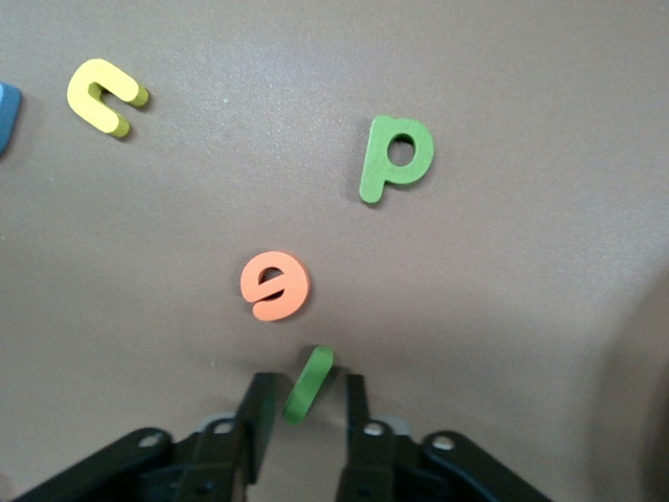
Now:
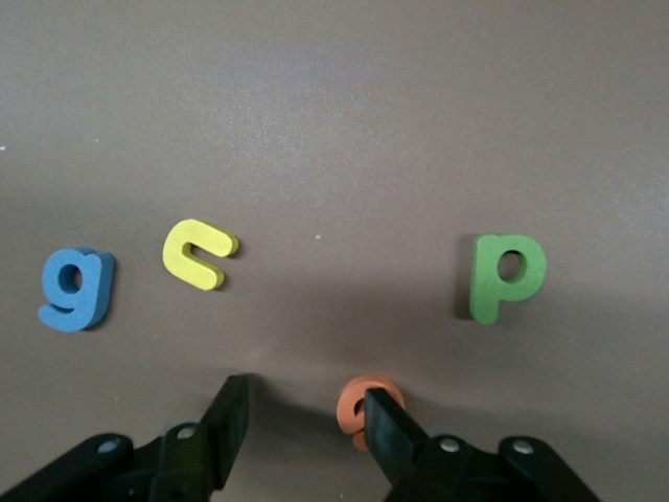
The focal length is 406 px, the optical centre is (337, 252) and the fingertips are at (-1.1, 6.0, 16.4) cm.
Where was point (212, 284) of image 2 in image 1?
[114, 129]
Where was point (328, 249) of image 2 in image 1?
[235, 115]
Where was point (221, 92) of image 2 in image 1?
out of view
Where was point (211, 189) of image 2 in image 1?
[128, 39]
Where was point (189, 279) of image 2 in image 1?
[92, 120]
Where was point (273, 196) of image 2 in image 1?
[187, 55]
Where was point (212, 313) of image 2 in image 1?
[114, 162]
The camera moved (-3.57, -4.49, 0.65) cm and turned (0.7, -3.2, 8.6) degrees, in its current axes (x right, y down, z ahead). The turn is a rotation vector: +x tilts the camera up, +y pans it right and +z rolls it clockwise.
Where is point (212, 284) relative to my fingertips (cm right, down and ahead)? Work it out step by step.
Same point in image 1: (114, 129)
Lens distortion: small
Without the rotation = (114, 129) rotated by (-0.7, 3.2, -8.6) degrees = (128, 170)
Shift in y = 170 − 284 = -114 px
Pixels from centre = 170 − 252 = -82 px
Depth = (focal length × move down − pixels from centre × move ahead) ÷ shift = (406 × (-4.49) − (-82) × 0.65) ÷ (-114) = (-1822.94 − (-53.3)) ÷ (-114) = -1769.64 ÷ (-114) = 15.5 cm
Right of the camera = (x − centre x) × depth ÷ focal length = (212 − 337) × 15.5 ÷ 406 = -4.8 cm
Down from the camera = (y − centre y) × depth ÷ focal length = (284 − 252) × 15.5 ÷ 406 = 1.2 cm
From the fingertips = (right, down, depth) − fingertips = (-4.8, 1.2, 15.5) − (-1.1, 6.0, 16.4) = (-3.7, -4.8, -0.9) cm
Between the fingers? no
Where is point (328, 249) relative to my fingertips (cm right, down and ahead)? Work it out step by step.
Same point in image 1: (235, 115)
Lens distortion: small
Without the rotation = (235, 115) rotated by (-0.7, 3.2, -8.6) degrees = (241, 137)
Shift in y = 137 − 249 = -112 px
Pixels from centre = 137 − 252 = -115 px
Depth = (focal length × move down − pixels from centre × move ahead) ÷ shift = (406 × (-4.49) − (-115) × 0.65) ÷ (-112) = (-1822.94 − (-74.75)) ÷ (-112) = -1748.19 ÷ (-112) = 15.6 cm
Right of the camera = (x − centre x) × depth ÷ focal length = (328 − 337) × 15.6 ÷ 406 = -0.3 cm
Down from the camera = (y − centre y) × depth ÷ focal length = (249 − 252) × 15.6 ÷ 406 = -0.1 cm
From the fingertips = (right, down, depth) − fingertips = (-0.3, -0.1, 15.6) − (-1.1, 6.0, 16.4) = (0.8, -6.1, -0.8) cm
Between the fingers? no
